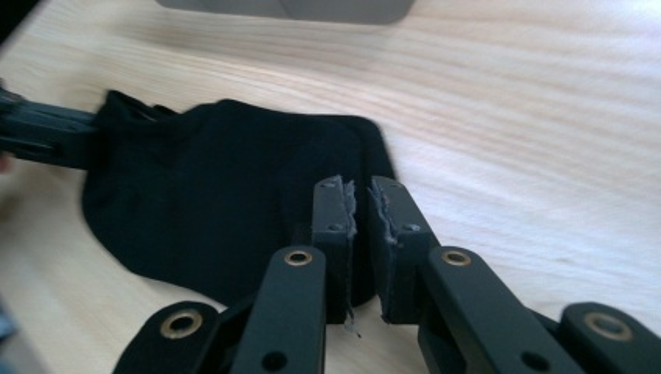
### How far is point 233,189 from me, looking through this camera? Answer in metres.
Around 0.155 metres.

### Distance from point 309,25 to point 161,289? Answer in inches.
approx 6.4 inches

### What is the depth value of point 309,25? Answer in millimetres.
196 millimetres, roughly.

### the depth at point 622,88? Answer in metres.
Its depth is about 0.121 metres.

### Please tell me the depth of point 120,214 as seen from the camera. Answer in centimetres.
Estimated at 17.6 centimetres.

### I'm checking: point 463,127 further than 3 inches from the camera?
yes

